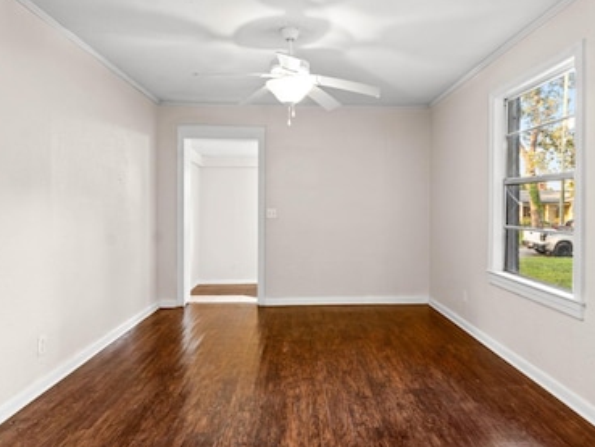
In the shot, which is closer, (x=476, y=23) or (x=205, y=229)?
(x=476, y=23)

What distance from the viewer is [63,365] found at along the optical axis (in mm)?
3466

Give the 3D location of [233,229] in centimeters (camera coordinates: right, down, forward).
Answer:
(-118, 12, 861)

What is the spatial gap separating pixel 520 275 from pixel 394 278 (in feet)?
7.12

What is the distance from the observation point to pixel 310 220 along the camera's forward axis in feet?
19.2

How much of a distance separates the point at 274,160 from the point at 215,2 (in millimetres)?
2935

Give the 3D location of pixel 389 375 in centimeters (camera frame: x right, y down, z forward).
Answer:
(69, 113, 338)

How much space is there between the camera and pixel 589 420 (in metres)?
2.54

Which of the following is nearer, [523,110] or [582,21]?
[582,21]

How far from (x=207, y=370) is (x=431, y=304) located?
3.25m

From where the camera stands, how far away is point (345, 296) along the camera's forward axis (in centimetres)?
588

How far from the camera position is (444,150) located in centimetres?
526

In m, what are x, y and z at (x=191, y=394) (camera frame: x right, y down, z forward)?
(-0.70, 1.13, 3.09)

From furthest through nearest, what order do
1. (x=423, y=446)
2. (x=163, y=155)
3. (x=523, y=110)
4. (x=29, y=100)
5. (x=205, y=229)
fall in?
1. (x=205, y=229)
2. (x=163, y=155)
3. (x=523, y=110)
4. (x=29, y=100)
5. (x=423, y=446)

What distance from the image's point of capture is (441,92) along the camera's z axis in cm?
515

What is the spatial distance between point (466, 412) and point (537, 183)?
1.82m

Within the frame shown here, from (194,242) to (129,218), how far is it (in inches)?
122

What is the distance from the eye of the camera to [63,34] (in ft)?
11.3

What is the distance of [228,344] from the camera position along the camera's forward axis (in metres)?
4.23

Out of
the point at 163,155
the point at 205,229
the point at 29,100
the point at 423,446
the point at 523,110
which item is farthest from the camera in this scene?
the point at 205,229

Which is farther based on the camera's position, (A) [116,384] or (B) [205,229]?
(B) [205,229]

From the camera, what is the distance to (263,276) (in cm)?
586

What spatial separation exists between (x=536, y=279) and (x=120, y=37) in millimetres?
3759
